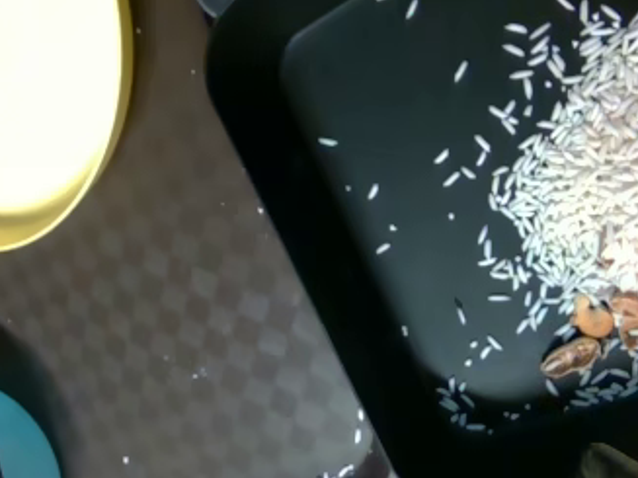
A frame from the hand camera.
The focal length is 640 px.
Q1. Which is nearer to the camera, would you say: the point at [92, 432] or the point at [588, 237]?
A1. point at [588, 237]

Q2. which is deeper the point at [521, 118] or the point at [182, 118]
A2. point at [182, 118]

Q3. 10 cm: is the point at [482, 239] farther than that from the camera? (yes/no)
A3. Yes

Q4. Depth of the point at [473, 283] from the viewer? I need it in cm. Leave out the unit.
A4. 23.4

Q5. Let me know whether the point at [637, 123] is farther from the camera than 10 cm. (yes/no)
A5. Yes

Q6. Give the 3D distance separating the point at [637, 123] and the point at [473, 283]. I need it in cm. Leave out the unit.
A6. 7.4

